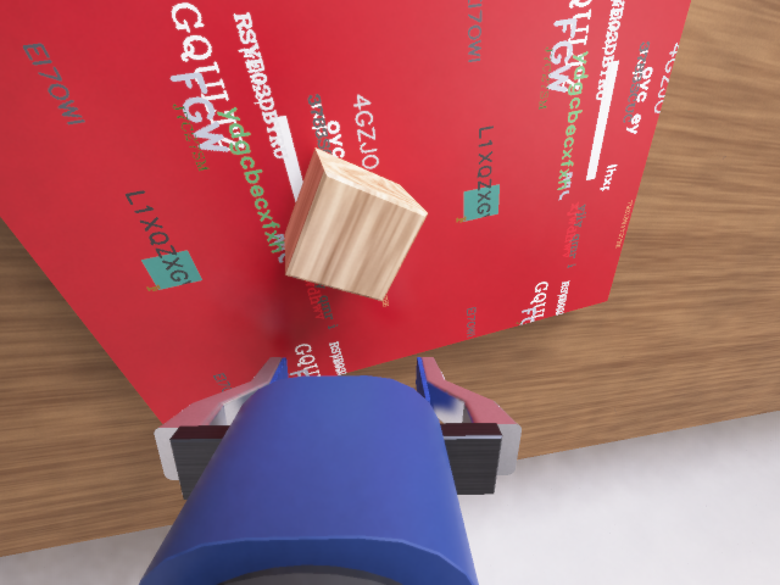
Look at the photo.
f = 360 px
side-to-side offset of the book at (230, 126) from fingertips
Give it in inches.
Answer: 1.2 in to the left
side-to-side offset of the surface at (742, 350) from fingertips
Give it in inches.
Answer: 11.3 in to the right
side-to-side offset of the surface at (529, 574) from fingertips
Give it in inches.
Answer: 7.1 in to the right
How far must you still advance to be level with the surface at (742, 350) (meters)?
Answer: 0.110 m
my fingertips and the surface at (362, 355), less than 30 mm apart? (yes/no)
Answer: Yes
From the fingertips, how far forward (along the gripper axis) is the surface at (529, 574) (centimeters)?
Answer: 15.4 cm
